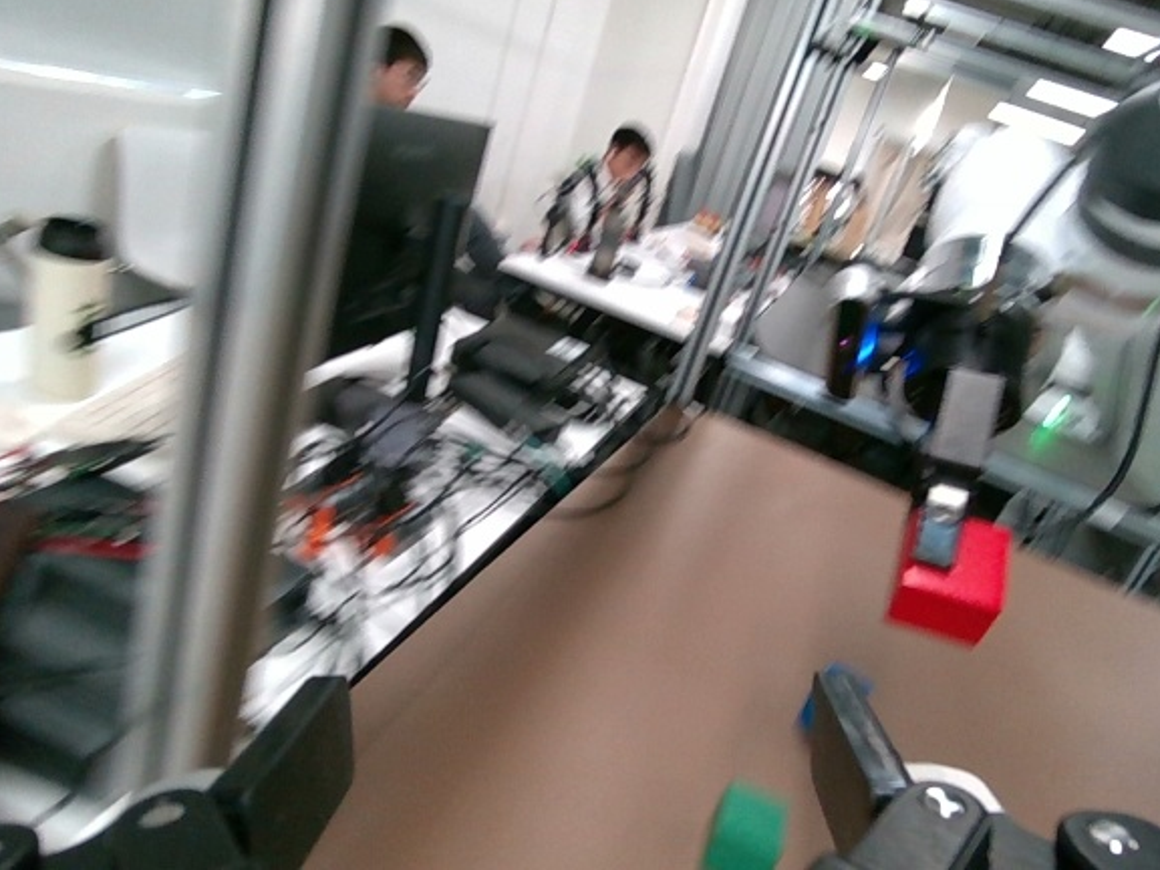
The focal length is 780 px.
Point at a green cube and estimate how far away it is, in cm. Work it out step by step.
Pixel: (750, 824)
Edges: (713, 823), (783, 841)
Size in the image = √((783 − 713)² + (841 − 823)²) = 72 px
True size ≈ 5.0 cm
Depth = focal length × true size ÷ size in the image = 780 × 5.0 ÷ 72 = 54.2 cm
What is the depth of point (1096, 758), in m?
0.877
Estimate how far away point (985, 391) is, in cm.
44.9
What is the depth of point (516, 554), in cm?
87.9
